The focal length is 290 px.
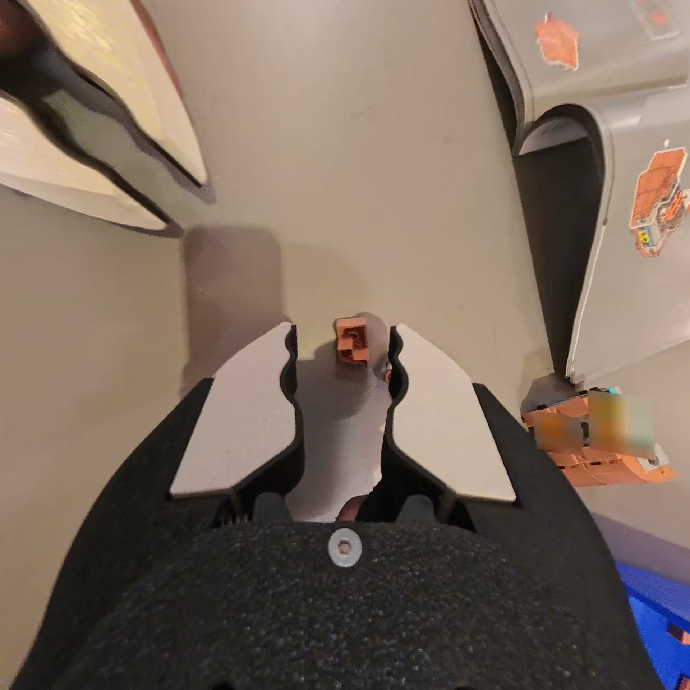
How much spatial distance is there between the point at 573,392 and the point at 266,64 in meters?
0.266

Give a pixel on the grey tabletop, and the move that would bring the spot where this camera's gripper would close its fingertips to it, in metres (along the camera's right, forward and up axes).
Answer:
(336,149), offset (-0.004, 0.015, 0.100)

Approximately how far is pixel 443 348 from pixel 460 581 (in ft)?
0.457

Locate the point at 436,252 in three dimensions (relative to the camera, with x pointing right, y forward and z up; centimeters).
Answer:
(5.5, 17.3, 5.5)

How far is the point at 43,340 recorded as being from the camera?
13.6 cm

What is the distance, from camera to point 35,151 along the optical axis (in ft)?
0.279

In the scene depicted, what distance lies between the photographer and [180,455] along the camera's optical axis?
6.9 cm

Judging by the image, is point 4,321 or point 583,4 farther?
point 583,4

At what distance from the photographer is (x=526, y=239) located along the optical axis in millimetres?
183

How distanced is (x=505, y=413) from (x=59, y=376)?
0.624 feet

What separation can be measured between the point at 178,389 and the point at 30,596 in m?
0.116

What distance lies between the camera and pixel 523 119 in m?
0.165

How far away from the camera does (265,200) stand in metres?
0.154

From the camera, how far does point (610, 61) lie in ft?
0.563

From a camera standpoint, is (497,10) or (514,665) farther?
(497,10)

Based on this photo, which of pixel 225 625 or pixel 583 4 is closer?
pixel 225 625

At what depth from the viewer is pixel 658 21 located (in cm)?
17.9

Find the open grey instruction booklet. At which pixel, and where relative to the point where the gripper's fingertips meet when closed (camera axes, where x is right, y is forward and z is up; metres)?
[634, 298], offset (0.177, 0.032, 0.020)

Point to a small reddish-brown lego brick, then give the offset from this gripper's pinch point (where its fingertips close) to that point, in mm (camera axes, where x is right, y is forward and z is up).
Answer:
(352,340), offset (4, 11, -6)

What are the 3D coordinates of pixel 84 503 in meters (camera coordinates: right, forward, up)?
(-0.127, 0.141, -0.077)
